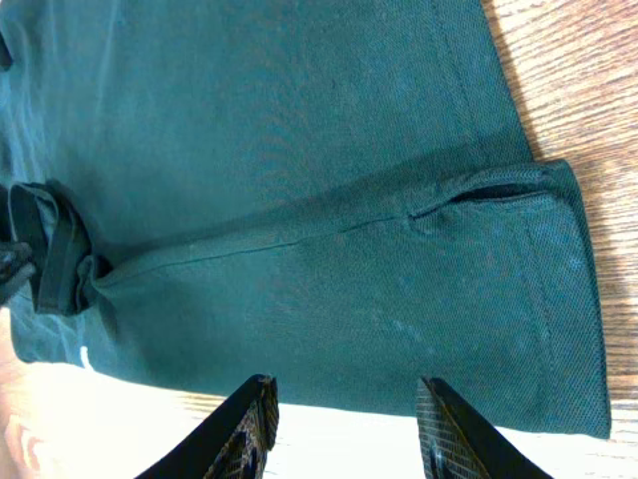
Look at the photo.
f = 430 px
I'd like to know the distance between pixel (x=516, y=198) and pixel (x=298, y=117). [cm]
10.7 cm

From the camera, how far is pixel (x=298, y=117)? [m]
0.201 m

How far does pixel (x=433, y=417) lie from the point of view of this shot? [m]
0.085 m

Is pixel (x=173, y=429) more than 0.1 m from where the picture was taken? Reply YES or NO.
YES

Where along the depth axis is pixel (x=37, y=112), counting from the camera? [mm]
401 mm

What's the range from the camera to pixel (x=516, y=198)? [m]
0.138 m

